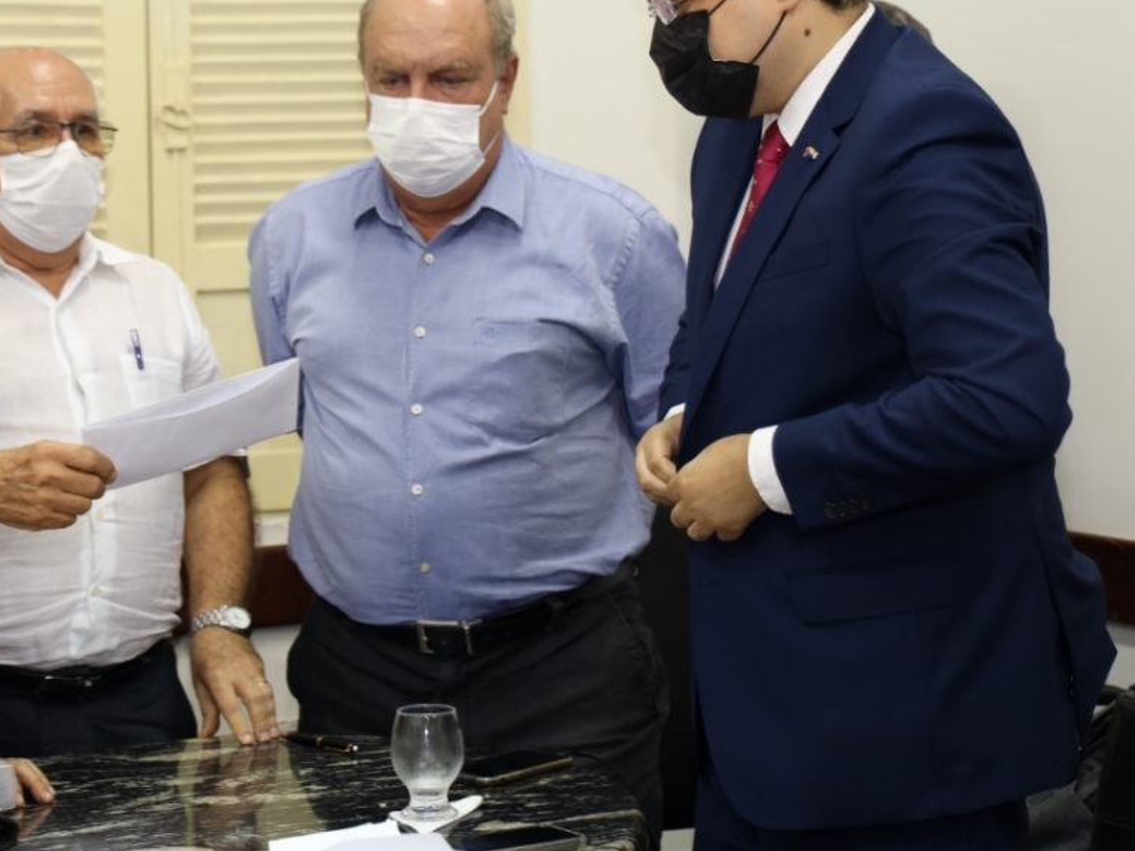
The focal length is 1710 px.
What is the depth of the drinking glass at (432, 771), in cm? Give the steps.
Endpoints: (427, 703), (427, 824)
Physical size ≈ 12.7 cm
Size in the image = 824 - 703 = 121 px
Distance from the camera = focal length * physical size / size in the image = 1710 * 12.7 / 121 = 179.5 cm
